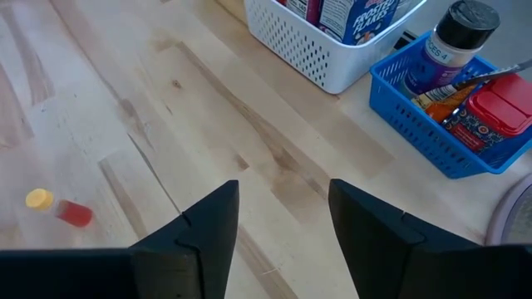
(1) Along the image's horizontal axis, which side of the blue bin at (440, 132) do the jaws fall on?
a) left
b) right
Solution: a
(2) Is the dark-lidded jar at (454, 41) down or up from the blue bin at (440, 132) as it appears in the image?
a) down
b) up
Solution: b
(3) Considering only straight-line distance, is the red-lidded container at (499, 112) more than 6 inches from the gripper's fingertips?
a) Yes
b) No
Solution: a
